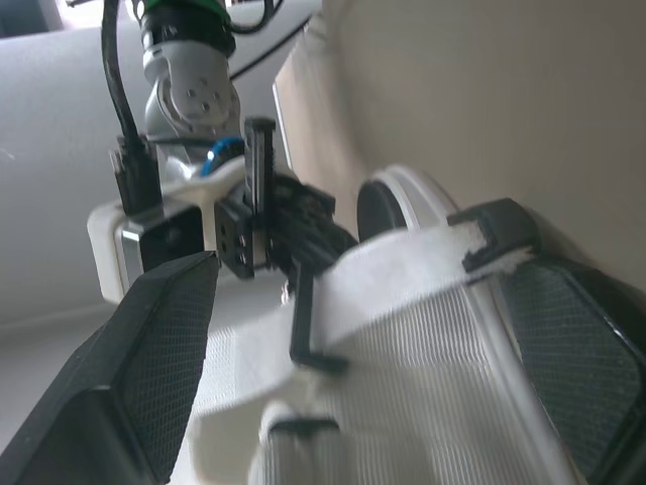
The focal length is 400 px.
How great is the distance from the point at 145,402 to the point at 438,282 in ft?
0.249

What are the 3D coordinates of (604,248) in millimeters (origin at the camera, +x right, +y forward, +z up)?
(59, 83, -1)

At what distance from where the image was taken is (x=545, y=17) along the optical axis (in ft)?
0.289

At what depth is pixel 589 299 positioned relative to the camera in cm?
6.9

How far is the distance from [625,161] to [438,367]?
0.063 m

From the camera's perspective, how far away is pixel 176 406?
0.235ft

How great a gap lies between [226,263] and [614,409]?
173 mm

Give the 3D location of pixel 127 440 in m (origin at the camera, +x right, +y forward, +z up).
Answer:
(-0.029, 0.058, -0.029)

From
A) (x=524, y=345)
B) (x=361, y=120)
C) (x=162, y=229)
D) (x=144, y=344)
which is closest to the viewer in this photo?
(x=144, y=344)

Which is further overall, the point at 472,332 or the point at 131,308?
the point at 472,332

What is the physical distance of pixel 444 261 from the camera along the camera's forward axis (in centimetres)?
10.9

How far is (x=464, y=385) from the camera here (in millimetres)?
101

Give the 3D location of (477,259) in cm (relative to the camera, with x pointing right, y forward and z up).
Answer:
(3.8, 10.0, -0.4)

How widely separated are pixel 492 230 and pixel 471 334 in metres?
0.028

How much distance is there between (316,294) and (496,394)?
6.2 cm

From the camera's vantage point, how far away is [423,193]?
5.67 inches

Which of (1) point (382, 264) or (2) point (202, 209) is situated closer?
(1) point (382, 264)

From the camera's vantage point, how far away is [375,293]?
4.61 inches

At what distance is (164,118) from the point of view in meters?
0.237

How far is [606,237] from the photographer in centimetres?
8.2

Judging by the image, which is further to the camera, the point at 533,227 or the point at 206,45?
the point at 206,45

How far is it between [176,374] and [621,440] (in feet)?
0.246

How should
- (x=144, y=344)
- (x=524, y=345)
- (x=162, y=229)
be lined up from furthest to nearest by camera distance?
(x=162, y=229) → (x=524, y=345) → (x=144, y=344)
